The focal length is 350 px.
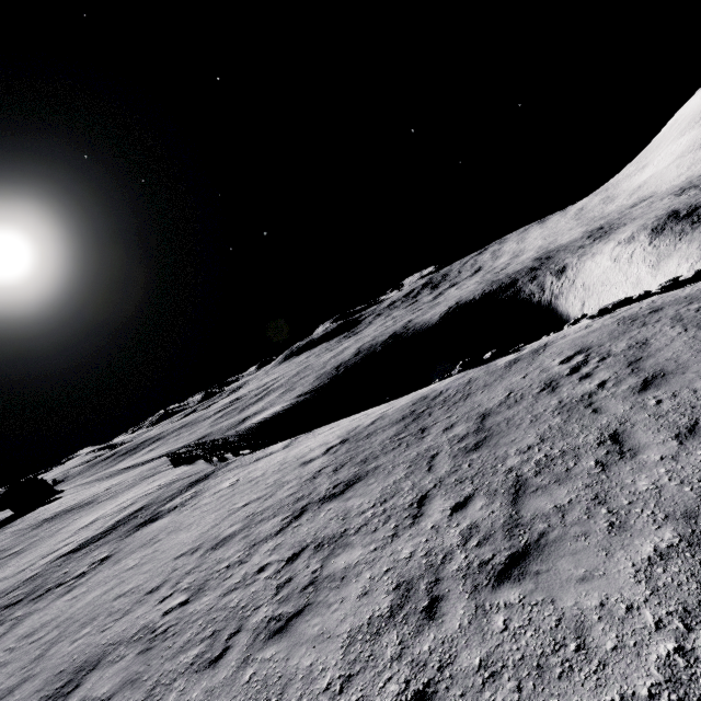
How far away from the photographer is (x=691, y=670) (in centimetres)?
328

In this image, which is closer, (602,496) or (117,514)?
(602,496)

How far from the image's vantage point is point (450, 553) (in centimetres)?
607

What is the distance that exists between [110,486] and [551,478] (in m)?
47.0

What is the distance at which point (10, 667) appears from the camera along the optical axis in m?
9.82

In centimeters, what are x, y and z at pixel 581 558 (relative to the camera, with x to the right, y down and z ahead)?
(319, 287, 485)

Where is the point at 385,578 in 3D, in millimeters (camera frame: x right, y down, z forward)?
(614, 4065, 6238)

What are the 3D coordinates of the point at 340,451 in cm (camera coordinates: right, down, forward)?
(-42, 404, 1398)

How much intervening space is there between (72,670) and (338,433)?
35.9 ft

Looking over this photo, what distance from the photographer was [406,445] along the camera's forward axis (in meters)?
11.4

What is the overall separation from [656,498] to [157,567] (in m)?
13.6

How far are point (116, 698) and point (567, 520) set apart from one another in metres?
8.81

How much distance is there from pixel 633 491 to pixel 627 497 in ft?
0.58

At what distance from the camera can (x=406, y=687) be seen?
4328 millimetres

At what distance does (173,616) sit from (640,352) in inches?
550

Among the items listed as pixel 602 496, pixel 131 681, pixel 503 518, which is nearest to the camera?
pixel 602 496

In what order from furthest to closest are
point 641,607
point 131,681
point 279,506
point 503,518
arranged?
point 279,506 > point 131,681 > point 503,518 > point 641,607

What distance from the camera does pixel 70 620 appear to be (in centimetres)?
1090

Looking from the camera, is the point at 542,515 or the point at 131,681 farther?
the point at 131,681

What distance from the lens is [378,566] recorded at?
661 cm

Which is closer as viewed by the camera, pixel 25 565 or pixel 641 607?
pixel 641 607

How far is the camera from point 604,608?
4.12m

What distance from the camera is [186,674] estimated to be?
249 inches
